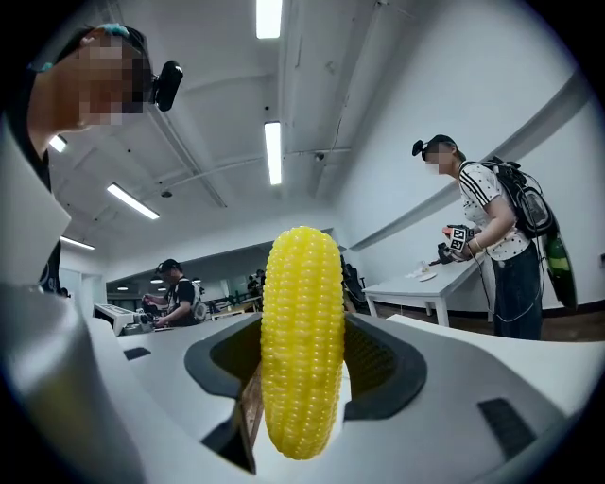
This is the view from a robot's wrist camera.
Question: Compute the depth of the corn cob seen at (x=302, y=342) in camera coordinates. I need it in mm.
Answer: It's 74 mm away.

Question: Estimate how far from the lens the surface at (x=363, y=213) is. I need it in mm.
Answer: Close to 2612 mm.

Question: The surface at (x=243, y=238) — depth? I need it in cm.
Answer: 331.6 cm.

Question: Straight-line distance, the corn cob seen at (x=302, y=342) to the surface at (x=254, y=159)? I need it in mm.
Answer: Just about 2564 mm.

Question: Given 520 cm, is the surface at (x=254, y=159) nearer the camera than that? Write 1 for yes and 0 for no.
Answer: 1

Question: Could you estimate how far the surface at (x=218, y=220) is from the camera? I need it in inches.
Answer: It's 131.0 in away.

